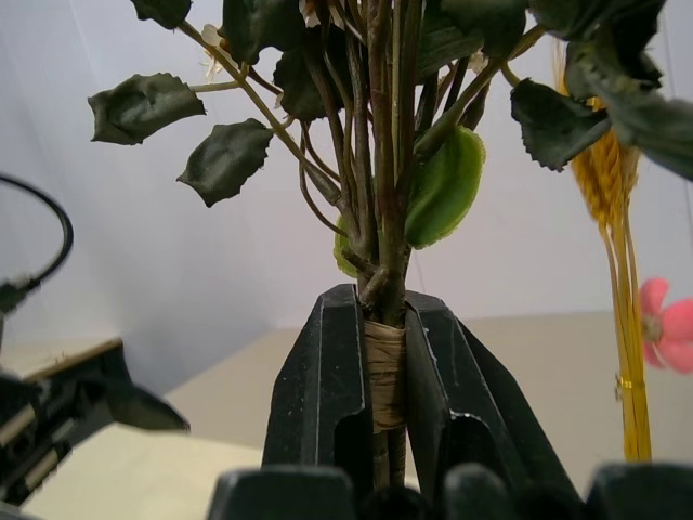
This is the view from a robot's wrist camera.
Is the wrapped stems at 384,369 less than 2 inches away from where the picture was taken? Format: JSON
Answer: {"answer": false}
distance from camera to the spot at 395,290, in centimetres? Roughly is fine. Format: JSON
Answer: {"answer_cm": 9}
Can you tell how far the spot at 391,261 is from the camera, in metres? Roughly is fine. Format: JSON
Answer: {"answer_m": 0.09}
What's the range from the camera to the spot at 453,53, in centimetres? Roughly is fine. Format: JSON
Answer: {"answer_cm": 8}
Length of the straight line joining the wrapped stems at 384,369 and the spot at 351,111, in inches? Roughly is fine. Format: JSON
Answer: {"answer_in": 2}
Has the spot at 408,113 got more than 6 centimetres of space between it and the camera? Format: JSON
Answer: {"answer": true}
